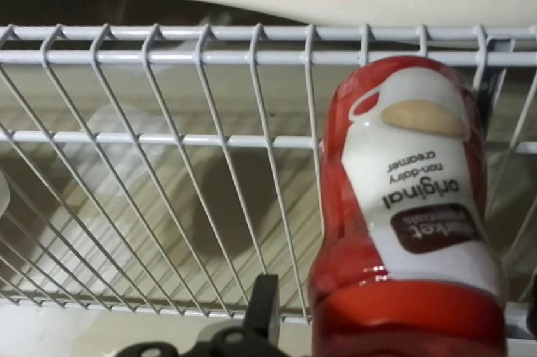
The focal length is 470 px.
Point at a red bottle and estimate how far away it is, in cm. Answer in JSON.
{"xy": [408, 281], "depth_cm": 14.0}
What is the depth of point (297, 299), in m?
0.423
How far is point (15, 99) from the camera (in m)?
0.246
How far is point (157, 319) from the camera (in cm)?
47.9
